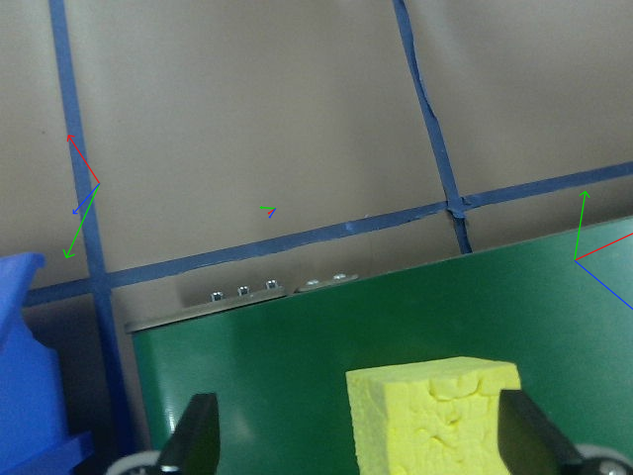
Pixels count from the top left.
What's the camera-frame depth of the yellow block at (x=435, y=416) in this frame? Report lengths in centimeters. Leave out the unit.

17.1

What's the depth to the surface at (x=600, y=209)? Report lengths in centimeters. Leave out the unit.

33.3

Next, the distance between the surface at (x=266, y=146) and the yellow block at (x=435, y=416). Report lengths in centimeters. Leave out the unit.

21.2

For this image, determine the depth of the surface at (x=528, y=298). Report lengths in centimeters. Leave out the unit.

24.1

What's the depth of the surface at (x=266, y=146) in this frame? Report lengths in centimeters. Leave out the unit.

31.8

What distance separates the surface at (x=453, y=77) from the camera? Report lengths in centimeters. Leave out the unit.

34.0

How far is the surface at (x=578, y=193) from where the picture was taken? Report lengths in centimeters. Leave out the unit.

33.3

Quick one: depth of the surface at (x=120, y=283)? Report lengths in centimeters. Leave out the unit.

29.2

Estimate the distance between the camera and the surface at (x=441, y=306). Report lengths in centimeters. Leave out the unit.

23.7

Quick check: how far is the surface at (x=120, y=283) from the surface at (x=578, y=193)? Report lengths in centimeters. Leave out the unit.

32.4

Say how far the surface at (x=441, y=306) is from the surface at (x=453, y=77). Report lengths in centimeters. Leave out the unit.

19.0

